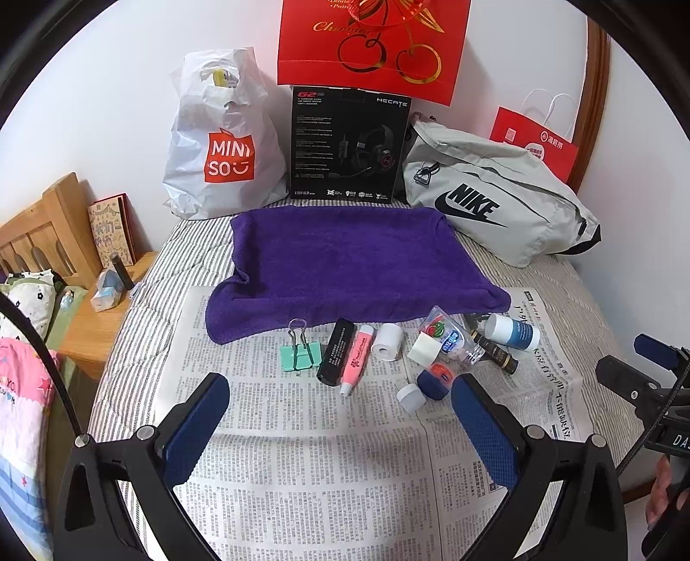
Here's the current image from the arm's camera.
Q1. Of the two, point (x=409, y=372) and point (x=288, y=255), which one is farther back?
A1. point (x=288, y=255)

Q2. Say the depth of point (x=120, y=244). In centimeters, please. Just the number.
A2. 55.9

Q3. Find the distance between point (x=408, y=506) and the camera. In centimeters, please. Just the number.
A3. 17.2

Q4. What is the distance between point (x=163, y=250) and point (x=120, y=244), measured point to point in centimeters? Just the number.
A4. 38.6

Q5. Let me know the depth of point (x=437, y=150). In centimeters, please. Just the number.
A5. 40.4

